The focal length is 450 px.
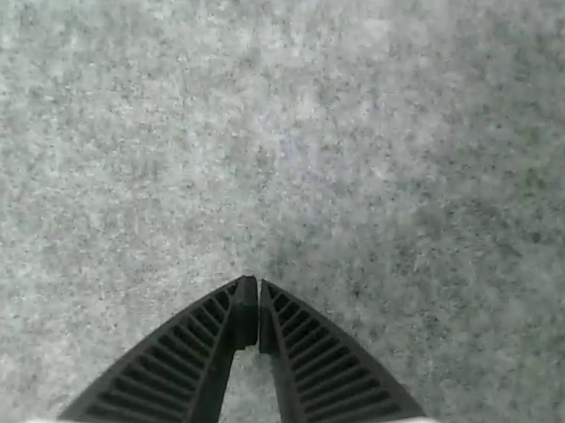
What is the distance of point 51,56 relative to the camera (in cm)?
14.8

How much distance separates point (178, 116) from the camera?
0.142 meters

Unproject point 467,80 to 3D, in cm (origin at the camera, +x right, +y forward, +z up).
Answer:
(5.5, 13.6, 3.9)

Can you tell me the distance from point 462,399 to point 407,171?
0.066 m

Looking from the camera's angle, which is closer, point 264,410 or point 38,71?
point 264,410

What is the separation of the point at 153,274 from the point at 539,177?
4.61 inches

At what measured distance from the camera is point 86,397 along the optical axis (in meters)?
0.084

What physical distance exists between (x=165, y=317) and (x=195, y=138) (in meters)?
0.055

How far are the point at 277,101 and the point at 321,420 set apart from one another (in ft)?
0.307

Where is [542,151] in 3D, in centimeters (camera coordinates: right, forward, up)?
(7.6, 13.2, 1.7)

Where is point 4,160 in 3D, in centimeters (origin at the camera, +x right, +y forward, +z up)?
(-8.8, 14.6, 1.6)

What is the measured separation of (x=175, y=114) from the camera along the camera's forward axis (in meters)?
0.142

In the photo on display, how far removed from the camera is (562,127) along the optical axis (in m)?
0.132

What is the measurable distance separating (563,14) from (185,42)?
4.57 inches

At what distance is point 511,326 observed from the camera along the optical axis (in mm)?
126

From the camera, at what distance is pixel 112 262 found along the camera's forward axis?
0.138m

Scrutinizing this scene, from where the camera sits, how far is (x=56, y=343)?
0.137 m

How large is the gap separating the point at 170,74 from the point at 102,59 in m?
0.023

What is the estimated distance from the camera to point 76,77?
147 millimetres
